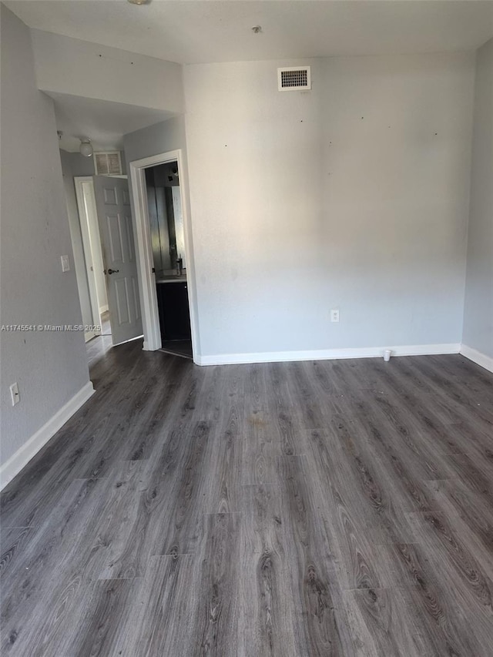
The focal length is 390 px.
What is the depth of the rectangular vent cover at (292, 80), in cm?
335.2
